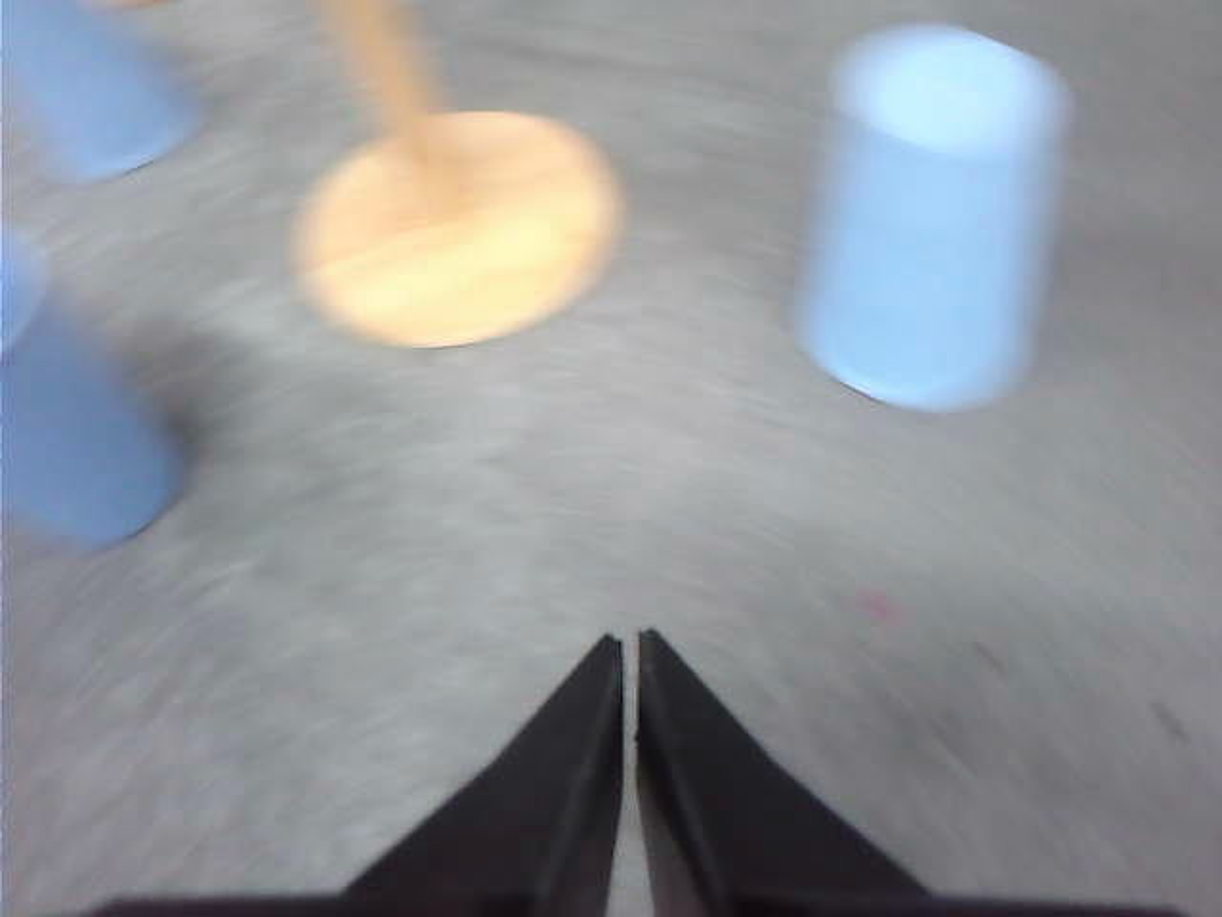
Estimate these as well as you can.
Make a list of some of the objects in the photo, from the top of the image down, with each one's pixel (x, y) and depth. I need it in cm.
blue cup: [100, 106]; 45.9 cm
wooden paper towel holder: [476, 226]; 40.1 cm
blue cup: [928, 253]; 28.4 cm
blue cup: [81, 461]; 31.2 cm

